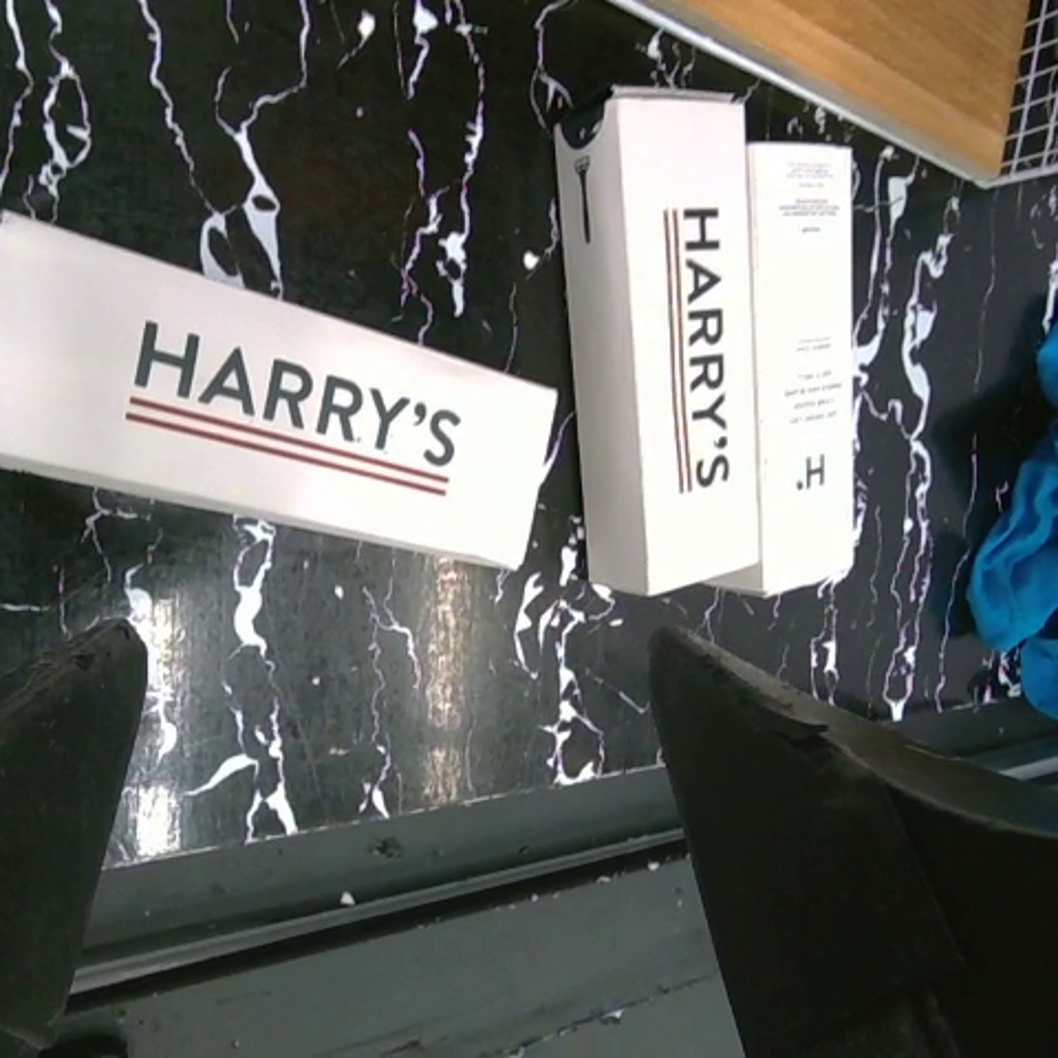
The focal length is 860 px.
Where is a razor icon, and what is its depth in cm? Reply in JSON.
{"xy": [583, 164], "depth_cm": 28.6}
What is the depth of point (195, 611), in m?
0.259
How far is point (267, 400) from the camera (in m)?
0.223
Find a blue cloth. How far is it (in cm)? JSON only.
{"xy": [1043, 567], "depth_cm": 45.2}
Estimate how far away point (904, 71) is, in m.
0.361
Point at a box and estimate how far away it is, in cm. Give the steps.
Position in the image: (653, 164)
Endpoints: (648, 92), (670, 589)
Apparent size = √((670 − 648)² + (589 − 92)²) = 497 px
Actual size ≈ 16.5 cm
Depth = focal length × actual size ÷ apparent size = 860 × 16.5 ÷ 497 = 28.6 cm
